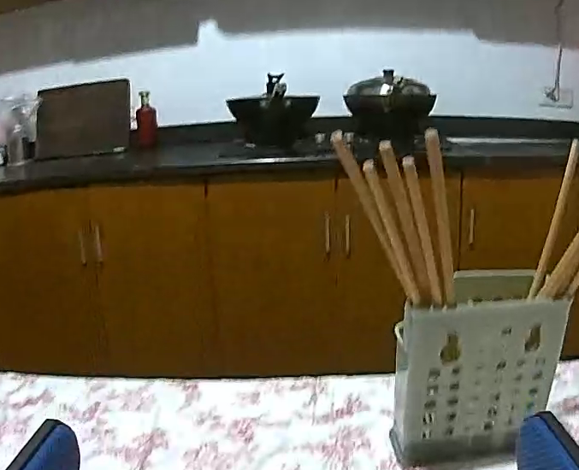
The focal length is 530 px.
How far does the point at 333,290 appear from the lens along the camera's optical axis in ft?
5.259

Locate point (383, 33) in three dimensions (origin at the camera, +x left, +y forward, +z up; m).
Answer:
(-0.367, 1.964, 0.800)

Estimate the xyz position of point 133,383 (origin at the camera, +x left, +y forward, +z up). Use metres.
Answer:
(0.170, 0.541, -0.159)

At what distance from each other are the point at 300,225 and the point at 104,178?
2.006 ft

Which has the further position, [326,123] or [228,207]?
[326,123]

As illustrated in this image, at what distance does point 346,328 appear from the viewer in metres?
1.633

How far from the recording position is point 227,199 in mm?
1542

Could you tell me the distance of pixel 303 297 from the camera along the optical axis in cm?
161.0

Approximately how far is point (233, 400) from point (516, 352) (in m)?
0.277

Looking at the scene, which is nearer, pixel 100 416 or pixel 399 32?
pixel 100 416

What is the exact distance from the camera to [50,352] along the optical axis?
5.501ft

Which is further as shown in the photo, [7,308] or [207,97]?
[207,97]

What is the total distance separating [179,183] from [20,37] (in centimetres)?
120.3

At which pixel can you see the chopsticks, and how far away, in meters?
[398,226], 0.324 meters

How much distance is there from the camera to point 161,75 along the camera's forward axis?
79.29 inches

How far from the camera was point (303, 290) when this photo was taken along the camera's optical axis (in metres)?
1.604

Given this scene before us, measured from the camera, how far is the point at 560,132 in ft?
6.599

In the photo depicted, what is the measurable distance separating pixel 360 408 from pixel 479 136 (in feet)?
5.906

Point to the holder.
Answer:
[479, 372]
